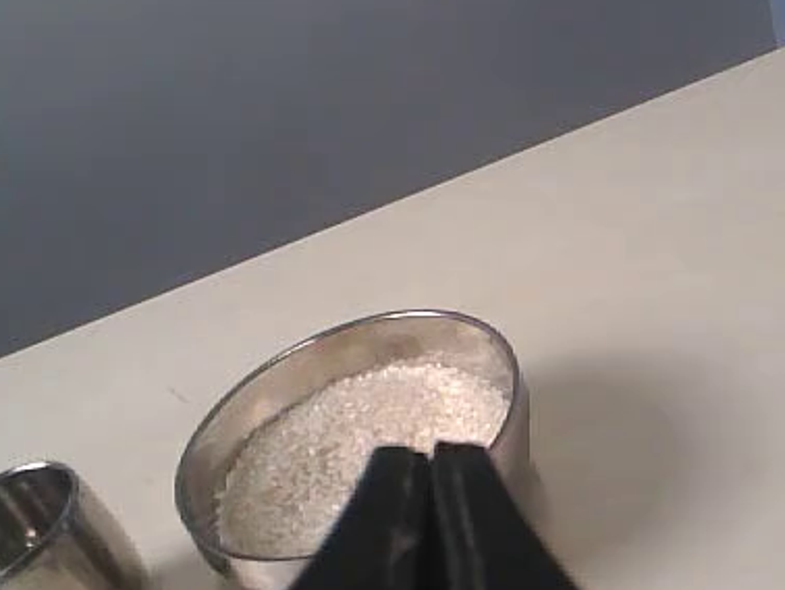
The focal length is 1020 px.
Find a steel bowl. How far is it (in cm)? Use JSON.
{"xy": [352, 449], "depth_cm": 41.5}
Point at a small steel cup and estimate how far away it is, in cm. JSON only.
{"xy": [36, 582], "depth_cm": 36.2}
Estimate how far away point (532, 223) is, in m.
0.607
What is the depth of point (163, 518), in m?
0.478
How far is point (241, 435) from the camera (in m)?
0.419
